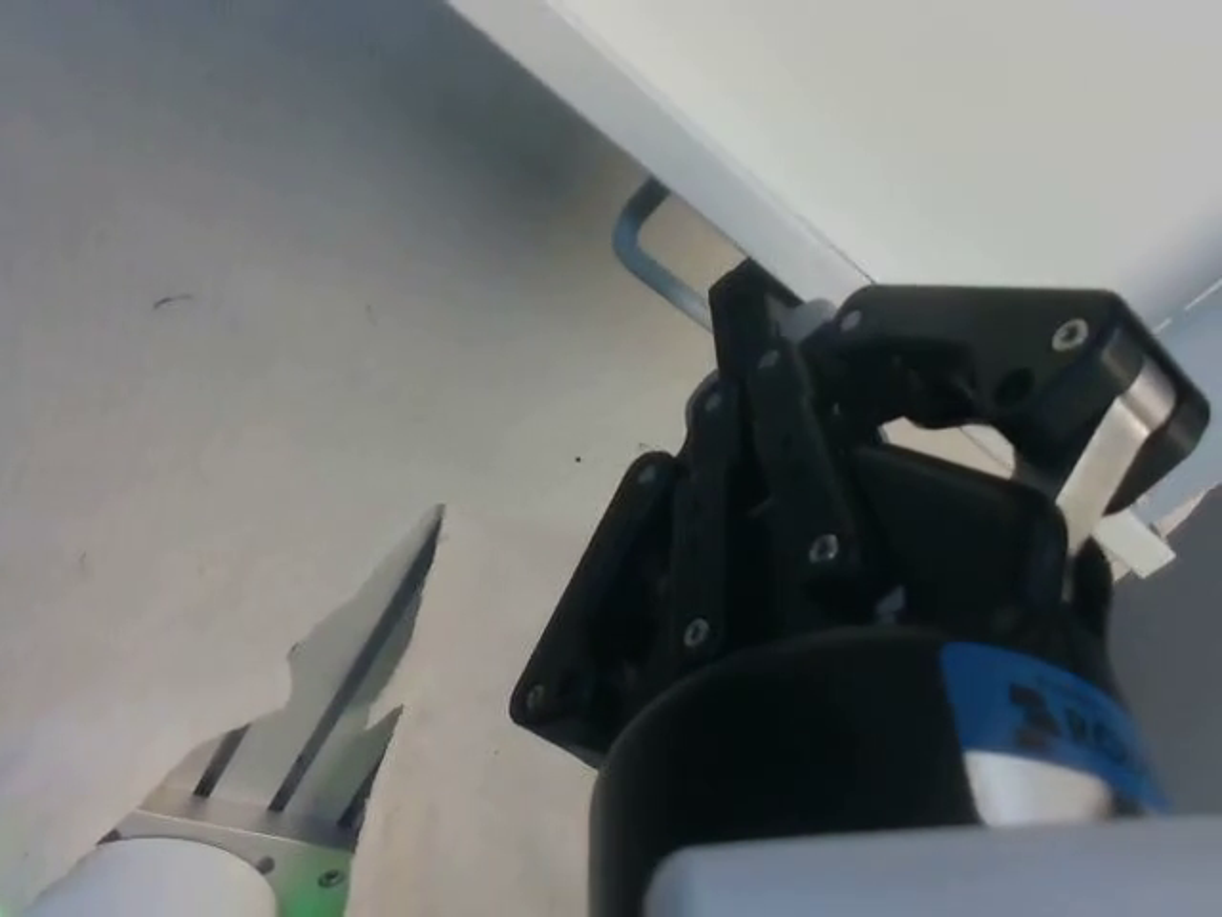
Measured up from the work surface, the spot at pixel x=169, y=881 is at 42 millimetres.
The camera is 495 millimetres above the work surface.
